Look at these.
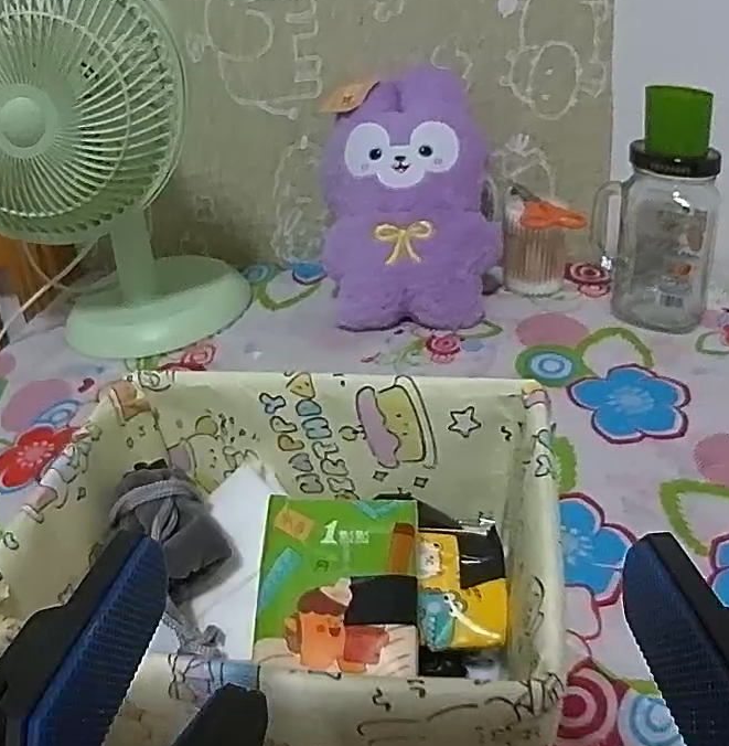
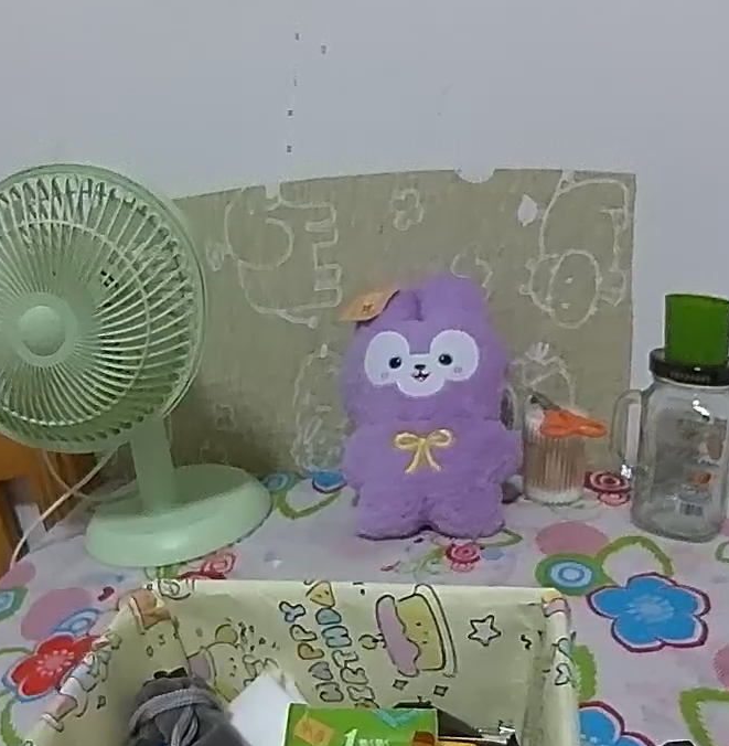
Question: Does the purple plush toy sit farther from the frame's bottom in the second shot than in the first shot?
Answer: no

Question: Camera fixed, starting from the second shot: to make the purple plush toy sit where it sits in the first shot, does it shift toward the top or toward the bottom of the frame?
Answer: toward the top

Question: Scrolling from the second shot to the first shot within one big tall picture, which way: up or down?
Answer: down

